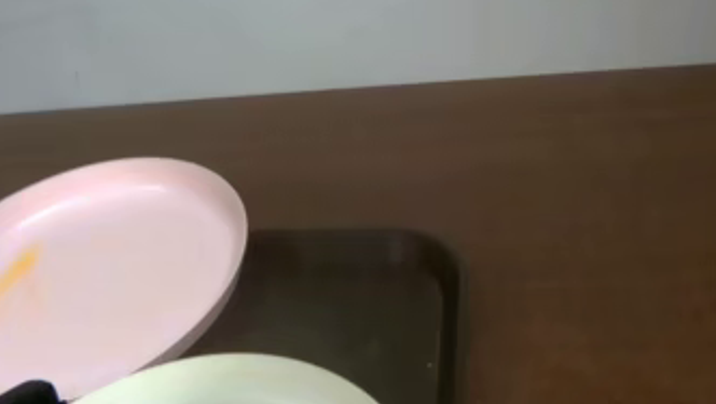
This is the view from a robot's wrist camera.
Q1. Of the spot at <249, 3> and the spot at <531, 178>, which has the smaller depth?
A1. spot at <531, 178>

Q2. The spot at <415, 65> is how far from the camera? I need it in mm. No need to be exact. Digits only.
A2. 613

Q3. How distant is the spot at <415, 65> from the spot at <490, 368>? I need it in mm. No need to be exact. Digits only.
A3. 348

Q4. Work out how far the spot at <490, 368> is from the camera's viewpoint. I need it in mm. No need to be exact. Digits only.
A4. 326

Q5. How long would a straight line from the spot at <531, 178> to the spot at <225, 7> be? I need it in mm. No need to be exact. Digits only.
A5. 308

Q6. In terms of distance from the camera, does the spot at <162, 27> exceed the spot at <272, 189>? (Y/N)
A6. Y.

Q7. Tell me the distance from the camera to the spot at <225, 7>. I need it in mm. No need to be exact. Digits only.
A7. 600

Q8. What's the straight distance from the spot at <249, 3> over to the spot at <162, 27>? I need it in mm. No need to be exact. Digits only.
A8. 82

